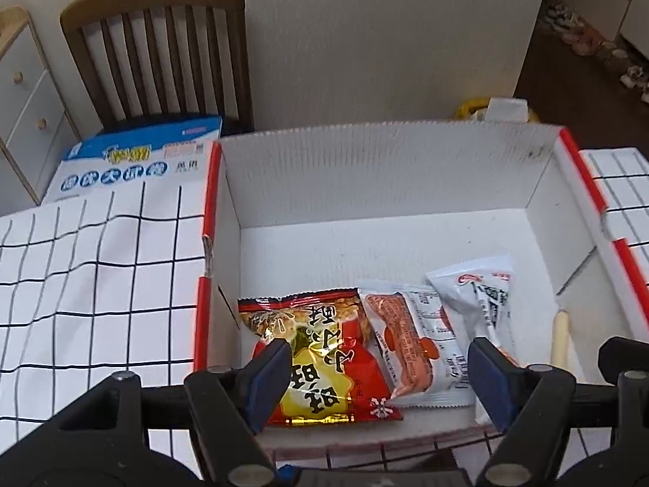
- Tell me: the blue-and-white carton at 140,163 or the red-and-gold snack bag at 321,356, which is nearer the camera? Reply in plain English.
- Of the blue-and-white carton at 140,163 and the red-and-gold snack bag at 321,356, the lower depth value goes to the red-and-gold snack bag.
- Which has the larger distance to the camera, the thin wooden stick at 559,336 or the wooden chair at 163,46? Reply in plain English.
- Between the thin wooden stick at 559,336 and the wooden chair at 163,46, the one lying at greater depth is the wooden chair.
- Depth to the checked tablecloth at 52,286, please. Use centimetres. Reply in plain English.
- Seen from the camera, the checked tablecloth at 52,286 lies at a depth of 32.1 centimetres.
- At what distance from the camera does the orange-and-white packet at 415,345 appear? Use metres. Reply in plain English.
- The orange-and-white packet at 415,345 is at a depth of 0.279 metres.
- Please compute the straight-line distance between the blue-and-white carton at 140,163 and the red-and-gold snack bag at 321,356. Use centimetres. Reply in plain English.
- From the blue-and-white carton at 140,163 to the red-and-gold snack bag at 321,356 it is 74.7 centimetres.
